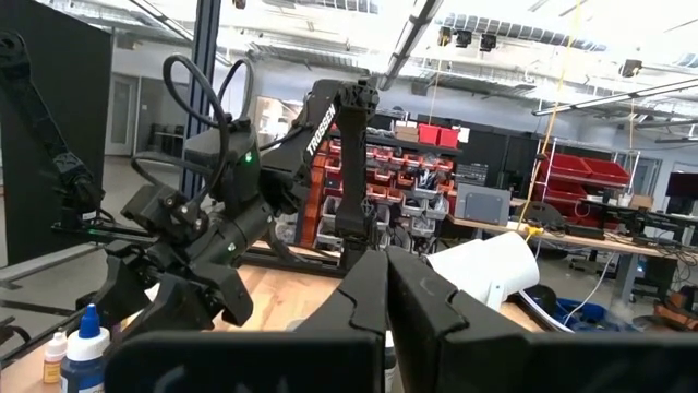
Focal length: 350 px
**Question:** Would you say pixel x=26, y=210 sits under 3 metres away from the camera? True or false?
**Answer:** True.

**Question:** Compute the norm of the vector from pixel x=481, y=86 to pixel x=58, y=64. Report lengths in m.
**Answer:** 4.437

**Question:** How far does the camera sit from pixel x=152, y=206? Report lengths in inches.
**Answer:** 11.7

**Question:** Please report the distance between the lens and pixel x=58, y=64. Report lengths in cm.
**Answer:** 216.5

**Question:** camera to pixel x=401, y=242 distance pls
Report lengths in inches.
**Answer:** 93.1

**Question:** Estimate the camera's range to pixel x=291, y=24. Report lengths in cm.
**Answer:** 437.5

